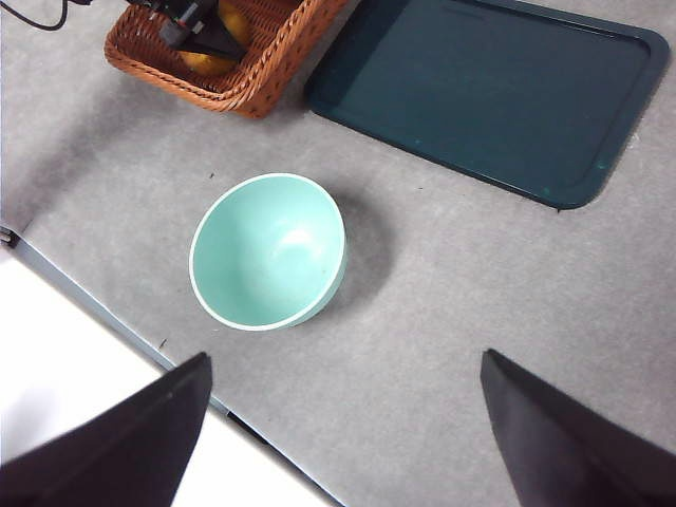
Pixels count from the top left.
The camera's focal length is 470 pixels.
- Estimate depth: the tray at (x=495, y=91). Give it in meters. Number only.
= 0.391
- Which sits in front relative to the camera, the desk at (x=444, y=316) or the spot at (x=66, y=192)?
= desk at (x=444, y=316)
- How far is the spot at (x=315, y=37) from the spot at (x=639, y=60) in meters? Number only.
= 0.273
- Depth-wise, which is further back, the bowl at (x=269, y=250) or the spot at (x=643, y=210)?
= bowl at (x=269, y=250)
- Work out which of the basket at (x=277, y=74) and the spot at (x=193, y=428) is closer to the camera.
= spot at (x=193, y=428)
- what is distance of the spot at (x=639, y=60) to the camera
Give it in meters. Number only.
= 0.366
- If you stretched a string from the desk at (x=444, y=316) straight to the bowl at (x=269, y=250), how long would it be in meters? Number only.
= 0.150
